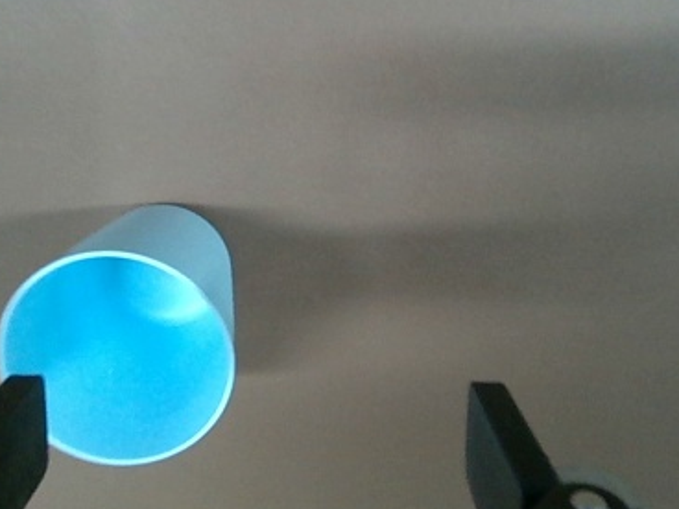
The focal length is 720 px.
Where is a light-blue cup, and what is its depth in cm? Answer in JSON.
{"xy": [122, 325], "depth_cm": 30.0}
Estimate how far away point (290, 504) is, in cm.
34.2
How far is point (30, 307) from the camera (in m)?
0.24
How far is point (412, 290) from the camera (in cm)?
31.8
